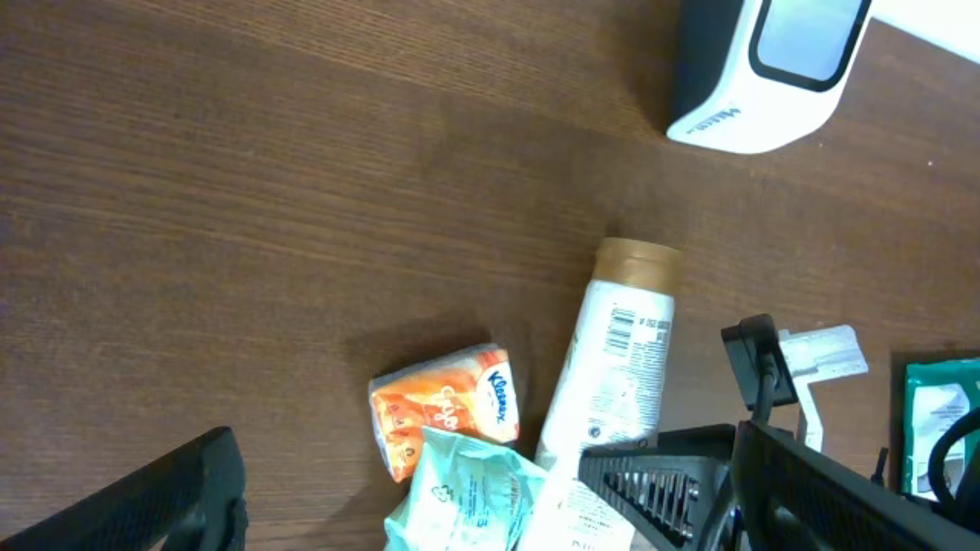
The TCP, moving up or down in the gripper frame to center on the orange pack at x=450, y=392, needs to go 10 centimetres down.
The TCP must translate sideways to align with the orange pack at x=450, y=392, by 2 centimetres left.
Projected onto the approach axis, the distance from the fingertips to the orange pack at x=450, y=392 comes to 13 centimetres.
